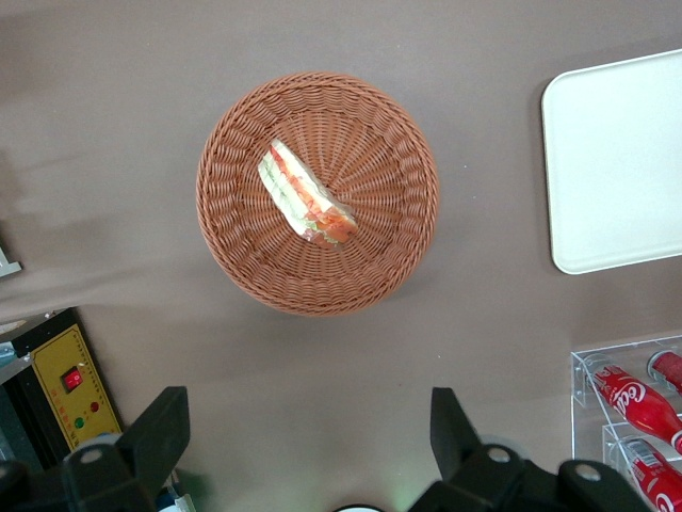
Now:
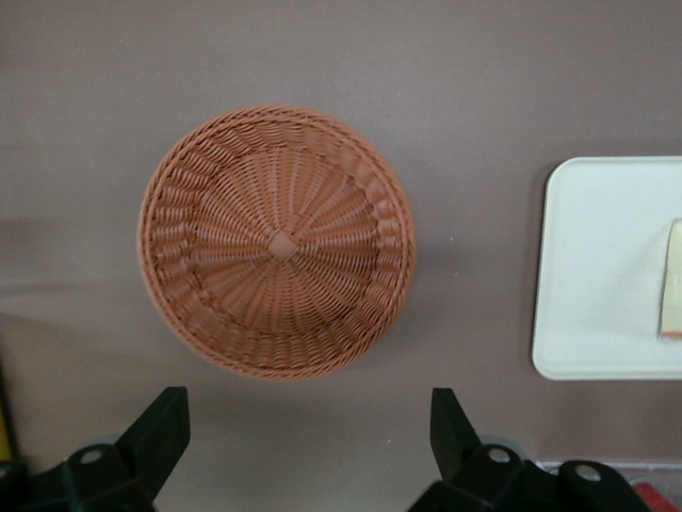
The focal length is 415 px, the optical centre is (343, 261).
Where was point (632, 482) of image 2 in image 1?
[657, 354]
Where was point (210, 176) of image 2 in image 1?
[247, 149]
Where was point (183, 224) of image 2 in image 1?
[231, 195]
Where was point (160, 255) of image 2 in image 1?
[218, 224]
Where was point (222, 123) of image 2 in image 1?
[253, 98]
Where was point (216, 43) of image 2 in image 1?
[231, 29]
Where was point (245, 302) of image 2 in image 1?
[296, 255]
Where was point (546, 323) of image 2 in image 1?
[560, 226]
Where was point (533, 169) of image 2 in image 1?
[527, 90]
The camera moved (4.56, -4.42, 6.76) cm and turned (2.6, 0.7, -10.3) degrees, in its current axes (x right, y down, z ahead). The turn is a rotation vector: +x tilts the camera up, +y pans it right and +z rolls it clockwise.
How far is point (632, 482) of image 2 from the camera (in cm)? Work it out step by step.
Match in image 1: (657, 354)
Lens distortion: small
Without the rotation = (657, 354) rotated by (-2.6, -0.7, 10.3) degrees = (630, 428)
Parallax in y = 428 − 482 = -54 px
Pixels from centre = 428 − 261 = 167 px
Depth = (focal length × move down − pixels from centre × move ahead) / parallax = (415 × (-4.42) − 167 × 6.76) / (-54) = (-1834.3 − 1128.92) / (-54) = -2963.22 / (-54) = 54.9 cm
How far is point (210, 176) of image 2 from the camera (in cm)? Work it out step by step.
Match in image 1: (247, 149)
Lens distortion: small
Without the rotation = (247, 149) rotated by (-2.6, -0.7, 10.3) degrees = (263, 153)
Parallax in x = 263 − 210 = 53 px
Pixels from centre = 263 − 343 = -80 px
Depth = (focal length × move right − pixels from centre × move ahead) / parallax = (415 × 4.56 − (-80) × 6.76) / 53 = (1892.4 − (-540.8)) / 53 = 2433.2 / 53 = 45.9 cm
